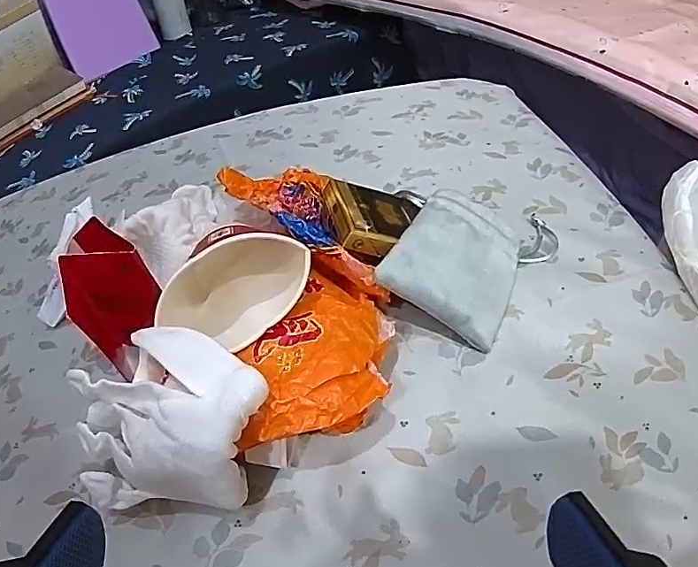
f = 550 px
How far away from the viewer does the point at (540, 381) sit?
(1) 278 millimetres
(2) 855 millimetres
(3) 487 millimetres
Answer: (1)
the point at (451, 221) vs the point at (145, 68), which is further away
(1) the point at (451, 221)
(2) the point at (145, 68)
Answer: (2)
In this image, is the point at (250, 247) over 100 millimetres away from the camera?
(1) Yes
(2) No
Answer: (1)
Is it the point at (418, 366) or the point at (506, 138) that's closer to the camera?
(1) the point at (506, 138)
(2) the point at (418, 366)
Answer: (2)
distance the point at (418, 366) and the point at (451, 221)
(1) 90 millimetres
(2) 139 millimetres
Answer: (1)
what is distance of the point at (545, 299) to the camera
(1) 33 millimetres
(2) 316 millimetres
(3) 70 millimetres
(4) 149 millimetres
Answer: (2)
